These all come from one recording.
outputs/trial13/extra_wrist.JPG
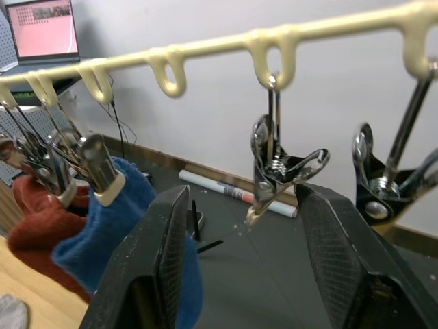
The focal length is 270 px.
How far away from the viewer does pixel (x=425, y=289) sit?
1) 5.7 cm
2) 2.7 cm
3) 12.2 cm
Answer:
1
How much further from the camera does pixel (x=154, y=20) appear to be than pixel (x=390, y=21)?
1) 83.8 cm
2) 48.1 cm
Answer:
1
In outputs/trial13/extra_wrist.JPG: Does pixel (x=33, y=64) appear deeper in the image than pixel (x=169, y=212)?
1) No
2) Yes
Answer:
2
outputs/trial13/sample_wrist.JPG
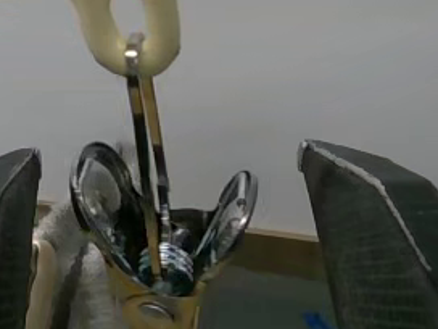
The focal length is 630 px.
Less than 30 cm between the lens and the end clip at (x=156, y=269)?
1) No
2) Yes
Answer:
2
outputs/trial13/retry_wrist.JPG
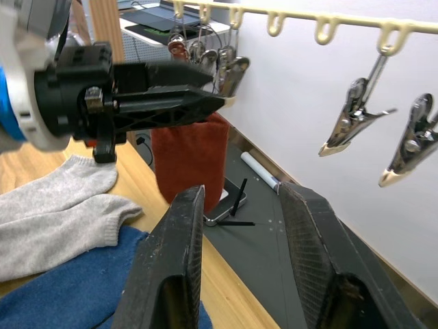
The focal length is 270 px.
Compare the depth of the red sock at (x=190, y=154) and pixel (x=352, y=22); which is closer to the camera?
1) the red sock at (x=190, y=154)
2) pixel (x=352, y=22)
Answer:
2
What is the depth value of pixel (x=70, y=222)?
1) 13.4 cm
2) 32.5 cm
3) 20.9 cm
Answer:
2
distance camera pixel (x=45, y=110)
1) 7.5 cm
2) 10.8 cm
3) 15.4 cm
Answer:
3
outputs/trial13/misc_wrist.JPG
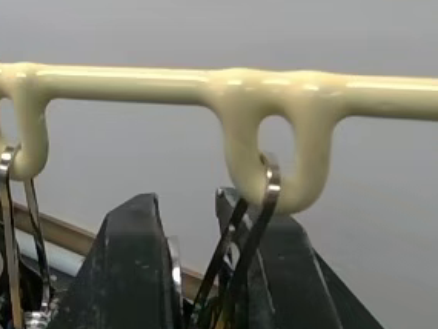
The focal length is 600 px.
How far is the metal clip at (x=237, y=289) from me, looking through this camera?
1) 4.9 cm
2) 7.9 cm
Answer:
2
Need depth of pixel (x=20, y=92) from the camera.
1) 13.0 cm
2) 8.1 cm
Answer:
2
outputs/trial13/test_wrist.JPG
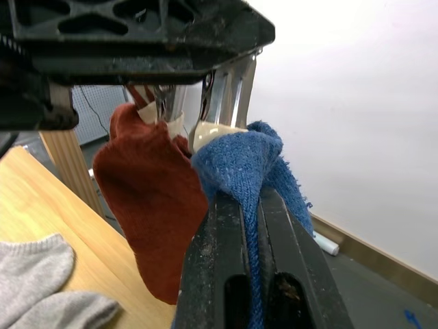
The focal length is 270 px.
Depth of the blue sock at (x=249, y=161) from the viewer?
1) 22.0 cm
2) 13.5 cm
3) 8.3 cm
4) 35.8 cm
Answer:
3
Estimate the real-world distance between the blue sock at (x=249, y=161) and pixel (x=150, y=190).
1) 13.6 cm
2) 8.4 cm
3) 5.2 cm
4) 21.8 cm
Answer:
2
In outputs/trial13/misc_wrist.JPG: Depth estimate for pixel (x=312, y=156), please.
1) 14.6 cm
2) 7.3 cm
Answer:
2
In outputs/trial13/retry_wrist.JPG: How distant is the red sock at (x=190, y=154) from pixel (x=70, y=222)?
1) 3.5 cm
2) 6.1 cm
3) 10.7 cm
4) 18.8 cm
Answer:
4
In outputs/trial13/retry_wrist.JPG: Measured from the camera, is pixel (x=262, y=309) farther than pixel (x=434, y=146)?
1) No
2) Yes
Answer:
2
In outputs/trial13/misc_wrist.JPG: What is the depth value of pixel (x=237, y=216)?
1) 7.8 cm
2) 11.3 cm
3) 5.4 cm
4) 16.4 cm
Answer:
1
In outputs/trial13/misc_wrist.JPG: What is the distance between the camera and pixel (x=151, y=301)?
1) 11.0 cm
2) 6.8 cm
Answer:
2
